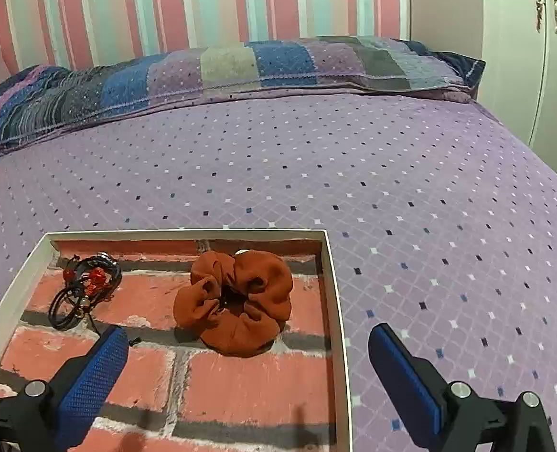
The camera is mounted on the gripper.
closer to camera: pixel (192, 2) or pixel (333, 168)?
Answer: pixel (333, 168)
What's the z-distance of pixel (264, 10) from the camera?
Answer: approximately 1126 mm
Along the viewing direction, how far away is pixel (271, 245)?
Answer: approximately 289 mm
Work out whether pixel (225, 61) or pixel (312, 450) is the more distant one.
Answer: pixel (225, 61)
What's the straight distance from pixel (333, 168) over to pixel (264, 10)?
Answer: approximately 1170 mm
